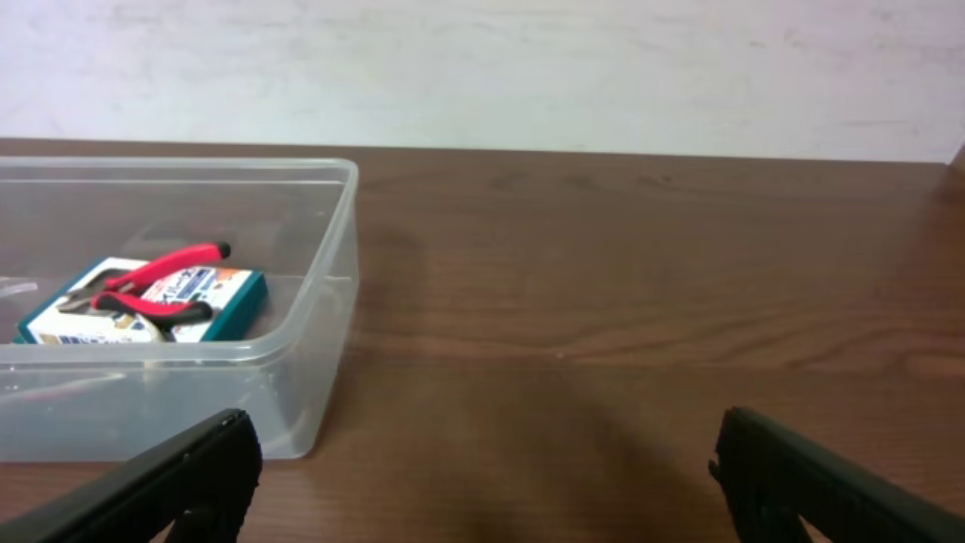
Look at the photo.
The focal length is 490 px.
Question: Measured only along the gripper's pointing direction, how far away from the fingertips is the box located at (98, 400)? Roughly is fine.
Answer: 11 cm

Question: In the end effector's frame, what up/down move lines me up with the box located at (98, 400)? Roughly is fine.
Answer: 8 cm down

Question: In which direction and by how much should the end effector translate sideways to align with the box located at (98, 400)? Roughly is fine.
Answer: 18 cm to the left

